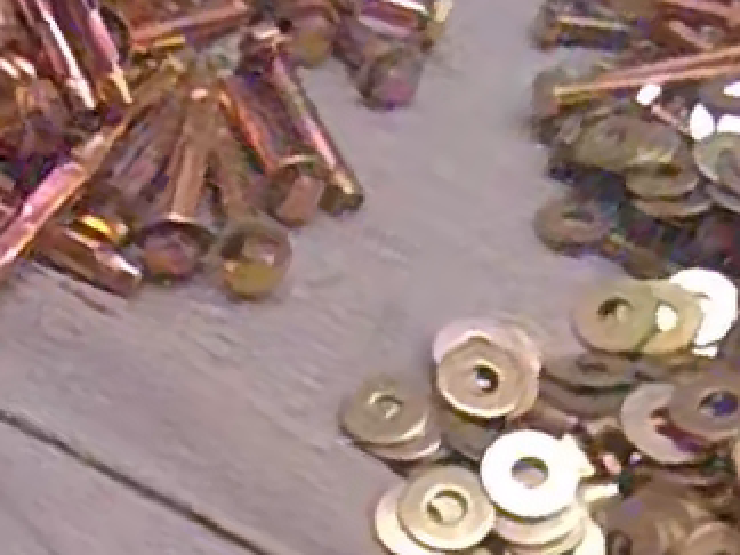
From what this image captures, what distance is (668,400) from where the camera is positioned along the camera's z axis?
298 millimetres

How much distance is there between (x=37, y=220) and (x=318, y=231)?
74mm

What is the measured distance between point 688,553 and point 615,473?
0.025 m

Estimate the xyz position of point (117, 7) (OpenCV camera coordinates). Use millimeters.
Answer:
(-72, -77, 362)

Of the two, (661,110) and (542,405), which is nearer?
(542,405)

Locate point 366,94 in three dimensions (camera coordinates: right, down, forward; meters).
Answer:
(-0.001, -0.055, 0.384)

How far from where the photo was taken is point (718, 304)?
1.071ft

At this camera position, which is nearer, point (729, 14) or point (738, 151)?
point (738, 151)

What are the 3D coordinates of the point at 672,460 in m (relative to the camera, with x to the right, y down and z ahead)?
(0.067, 0.040, 0.290)

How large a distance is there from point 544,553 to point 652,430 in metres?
0.038

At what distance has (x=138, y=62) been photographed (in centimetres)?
36.2

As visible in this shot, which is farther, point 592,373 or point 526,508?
point 592,373

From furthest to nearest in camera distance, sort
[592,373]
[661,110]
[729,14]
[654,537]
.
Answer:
[729,14], [661,110], [592,373], [654,537]

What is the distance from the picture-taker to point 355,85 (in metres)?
0.385

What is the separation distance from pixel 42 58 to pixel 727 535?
20.6cm

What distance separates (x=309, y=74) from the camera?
0.381 m

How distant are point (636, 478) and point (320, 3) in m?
0.177

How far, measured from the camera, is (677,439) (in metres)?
0.292

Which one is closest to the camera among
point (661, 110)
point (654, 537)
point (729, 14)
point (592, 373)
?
point (654, 537)

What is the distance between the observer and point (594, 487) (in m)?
0.290

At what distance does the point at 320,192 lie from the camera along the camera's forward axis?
1.136 feet

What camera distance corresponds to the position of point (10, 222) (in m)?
0.322

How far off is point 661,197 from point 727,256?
0.025 m
